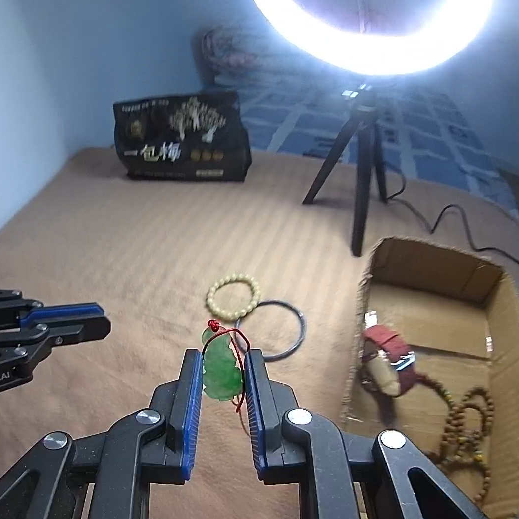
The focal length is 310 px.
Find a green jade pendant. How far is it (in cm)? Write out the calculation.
Pixel: (222, 378)
Endpoints: (217, 337), (225, 400)
Span in the image = sqrt((225 - 217)**2 + (400 - 337)**2) = 64 px
Real span ~ 2.7 cm
Distance = focal length * real span / span in the image = 310 * 2.7 / 64 = 13.1 cm
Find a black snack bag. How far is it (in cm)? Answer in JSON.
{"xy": [178, 136], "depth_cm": 46.6}
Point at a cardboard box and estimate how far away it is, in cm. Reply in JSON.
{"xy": [452, 302], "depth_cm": 27.5}
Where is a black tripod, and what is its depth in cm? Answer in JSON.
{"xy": [363, 118], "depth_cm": 28.8}
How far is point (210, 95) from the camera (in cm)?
40.9
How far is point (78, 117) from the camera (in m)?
0.64
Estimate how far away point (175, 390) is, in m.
0.10
